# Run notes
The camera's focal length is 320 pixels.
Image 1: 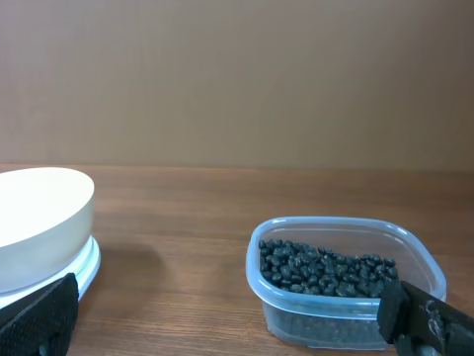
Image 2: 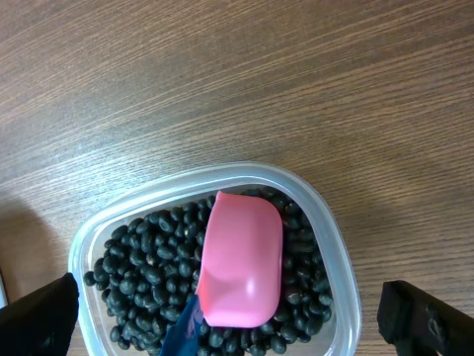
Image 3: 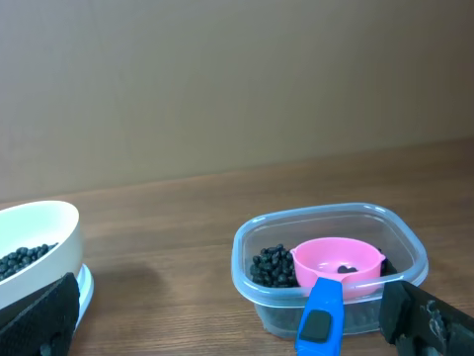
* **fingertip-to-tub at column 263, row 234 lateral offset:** right 1 in
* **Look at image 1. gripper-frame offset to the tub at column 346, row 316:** right 3 in, down 5 in and forward 4 in
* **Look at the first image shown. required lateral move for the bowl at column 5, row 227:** left
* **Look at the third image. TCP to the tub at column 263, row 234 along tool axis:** 8 in
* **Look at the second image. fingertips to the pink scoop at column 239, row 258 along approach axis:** 2 in
